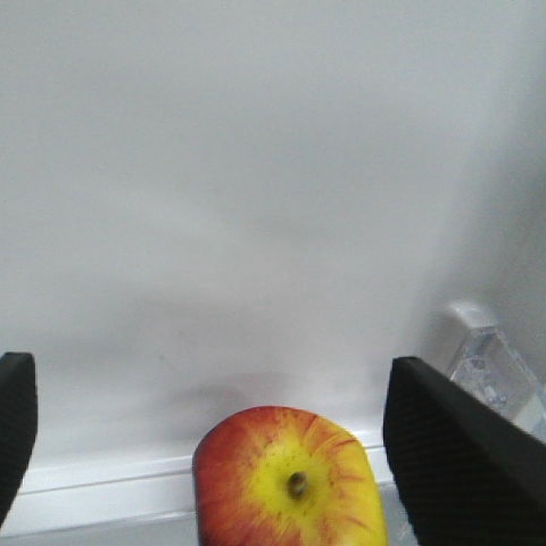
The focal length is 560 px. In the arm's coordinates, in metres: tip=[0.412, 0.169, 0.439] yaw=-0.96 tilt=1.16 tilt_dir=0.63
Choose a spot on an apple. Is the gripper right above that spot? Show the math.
Apple: pixel (283, 478)
Going straight down, the gripper lands at: (217, 538)
Error right in the picture ≈ 0.023 m
Error up in the picture ≈ 0.018 m
Picture right, in the arm's axes = (cos(yaw), sin(yaw)) = (cos(-0.96), sin(-0.96)) = (0.574, -0.819)
Picture up, in the arm's axes = (-sin(yaw), cos(yaw)) = (0.819, 0.574)
Move = error right × picture right + error up × picture up = 0.023 × (0.574, -0.819) + 0.018 × (0.819, 0.574) = (0.028, -0.009) m
Goal = tip + move = (0.412, 0.169) + (0.028, -0.009) = (0.440, 0.160) m
Distance to move = √(0.028² + (-0.009)²) = 0.029 m
Lined up (within 0.02 m)? 0.029 ≥ 0.02, so no
